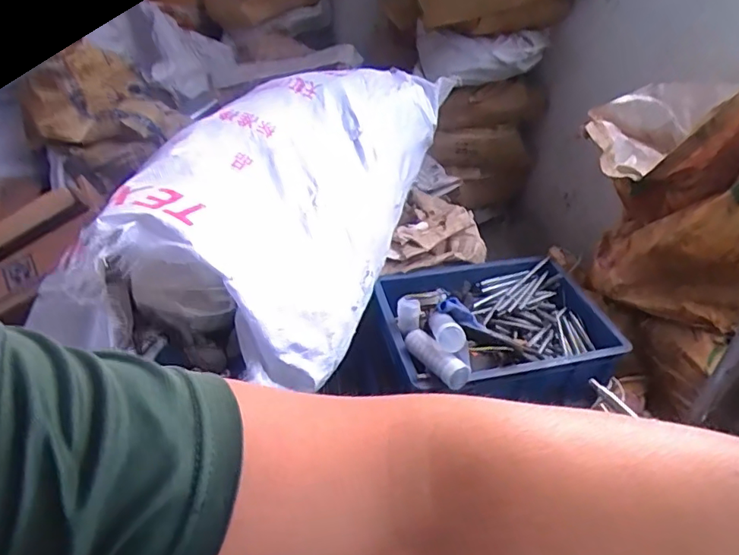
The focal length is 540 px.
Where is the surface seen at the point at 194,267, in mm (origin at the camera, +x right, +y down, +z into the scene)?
(-226, -13, 702)

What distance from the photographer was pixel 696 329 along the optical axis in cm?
103.2

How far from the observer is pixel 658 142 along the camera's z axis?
1116 mm

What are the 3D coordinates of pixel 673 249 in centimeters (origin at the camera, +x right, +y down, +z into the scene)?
(57.1, -5.2, 102.3)

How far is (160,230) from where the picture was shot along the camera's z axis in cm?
68.9

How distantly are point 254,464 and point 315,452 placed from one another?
2.5 cm

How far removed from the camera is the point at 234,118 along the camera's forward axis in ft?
2.992

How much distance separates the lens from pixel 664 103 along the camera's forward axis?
1.070m

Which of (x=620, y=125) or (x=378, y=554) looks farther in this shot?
(x=620, y=125)

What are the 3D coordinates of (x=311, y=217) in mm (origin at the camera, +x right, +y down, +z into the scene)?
(-94, -96, 877)

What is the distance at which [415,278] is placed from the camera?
1.119 meters

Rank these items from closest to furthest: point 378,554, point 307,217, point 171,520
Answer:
1. point 171,520
2. point 378,554
3. point 307,217

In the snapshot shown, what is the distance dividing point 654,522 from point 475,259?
97.0 centimetres

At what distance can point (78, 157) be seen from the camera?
142.3 cm

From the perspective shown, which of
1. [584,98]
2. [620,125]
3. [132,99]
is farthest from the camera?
[584,98]

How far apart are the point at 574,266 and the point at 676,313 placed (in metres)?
0.367

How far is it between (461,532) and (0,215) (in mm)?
1437

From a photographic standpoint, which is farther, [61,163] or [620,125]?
[61,163]

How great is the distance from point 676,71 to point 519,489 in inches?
55.85

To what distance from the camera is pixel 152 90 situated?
5.517 feet

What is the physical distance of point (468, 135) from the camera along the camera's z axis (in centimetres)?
166.1

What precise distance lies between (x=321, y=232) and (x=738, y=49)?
0.979 metres

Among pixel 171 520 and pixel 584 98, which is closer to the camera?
pixel 171 520
